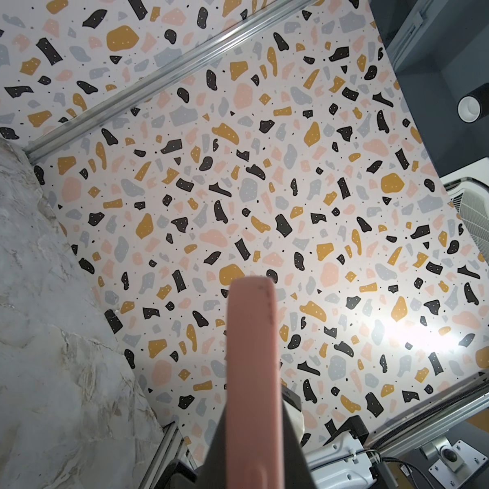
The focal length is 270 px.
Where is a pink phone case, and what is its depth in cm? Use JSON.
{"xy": [255, 432], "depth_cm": 6.3}
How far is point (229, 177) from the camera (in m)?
0.729
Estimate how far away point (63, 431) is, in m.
0.407
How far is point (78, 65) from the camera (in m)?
0.563
